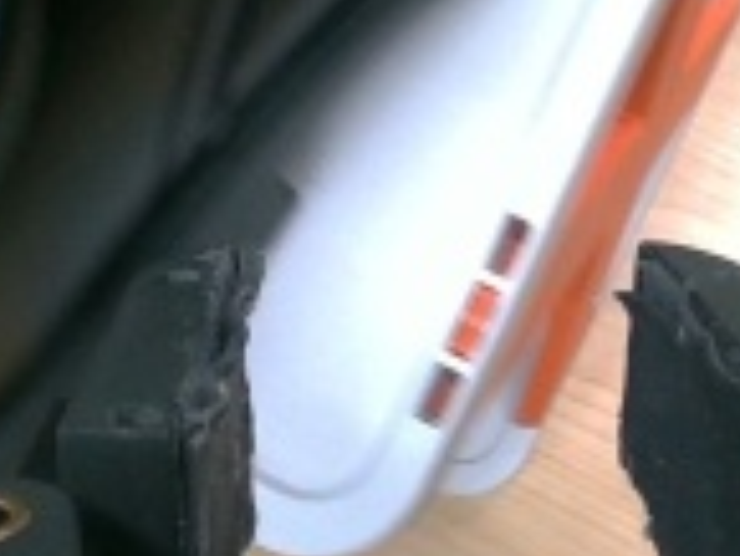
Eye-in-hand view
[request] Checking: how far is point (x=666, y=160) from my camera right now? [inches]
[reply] It's 13.5 in away.
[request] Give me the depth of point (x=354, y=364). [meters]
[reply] I'd say 0.187 m.
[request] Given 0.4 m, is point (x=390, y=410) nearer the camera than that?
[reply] Yep
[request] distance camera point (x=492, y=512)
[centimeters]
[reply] Maybe 34.6 cm.
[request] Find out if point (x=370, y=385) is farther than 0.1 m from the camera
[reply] Yep
